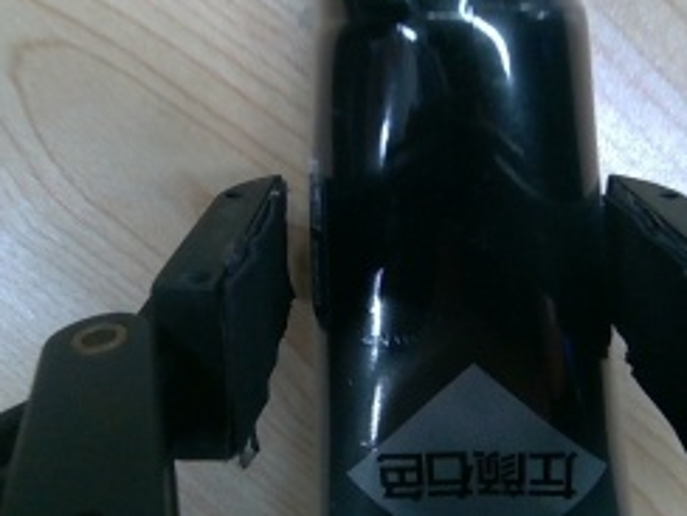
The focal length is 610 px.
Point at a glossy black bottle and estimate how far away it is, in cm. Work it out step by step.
Location: (454, 170)
Endpoints: (313, 192), (594, 179)
Apparent span = √((594 − 313)² + (192 − 179)²) = 281 px
Real span ≈ 3.6 cm
Distance = focal length × real span ÷ apparent span = 610 × 3.6 ÷ 281 = 7.8 cm
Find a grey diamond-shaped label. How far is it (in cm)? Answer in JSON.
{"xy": [477, 463], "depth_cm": 7.2}
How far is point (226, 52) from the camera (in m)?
0.11
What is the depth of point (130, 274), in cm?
11.2
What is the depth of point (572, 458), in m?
0.07
